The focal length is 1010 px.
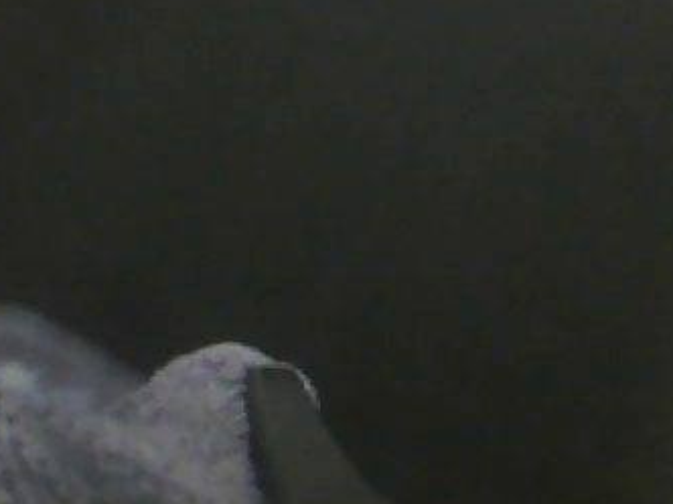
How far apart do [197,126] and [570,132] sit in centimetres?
20.1

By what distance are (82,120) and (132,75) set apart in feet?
0.134

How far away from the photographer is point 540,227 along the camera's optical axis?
0.520 meters

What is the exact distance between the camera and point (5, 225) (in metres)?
0.464

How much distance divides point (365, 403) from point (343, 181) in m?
0.120

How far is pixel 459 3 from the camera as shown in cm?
60.0

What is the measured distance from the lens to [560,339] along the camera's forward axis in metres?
0.487

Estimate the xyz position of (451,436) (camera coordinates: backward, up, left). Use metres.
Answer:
(-0.450, -0.079, -0.048)

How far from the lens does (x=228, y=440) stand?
100mm

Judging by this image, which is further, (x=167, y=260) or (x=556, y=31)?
(x=556, y=31)

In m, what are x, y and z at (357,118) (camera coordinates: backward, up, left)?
(-0.538, 0.071, -0.011)

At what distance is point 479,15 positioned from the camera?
23.54 inches

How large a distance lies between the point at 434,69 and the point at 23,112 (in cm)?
22.6

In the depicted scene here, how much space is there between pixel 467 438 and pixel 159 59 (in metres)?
0.252

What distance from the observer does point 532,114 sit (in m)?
0.562

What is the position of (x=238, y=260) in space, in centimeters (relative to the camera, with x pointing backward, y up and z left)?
(-47.7, -0.4, 4.6)

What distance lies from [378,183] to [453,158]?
4.5 cm

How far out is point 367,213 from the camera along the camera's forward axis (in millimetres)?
505

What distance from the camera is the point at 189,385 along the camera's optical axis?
11.1 cm

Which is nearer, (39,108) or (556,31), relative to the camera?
(39,108)

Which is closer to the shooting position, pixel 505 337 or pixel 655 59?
pixel 505 337
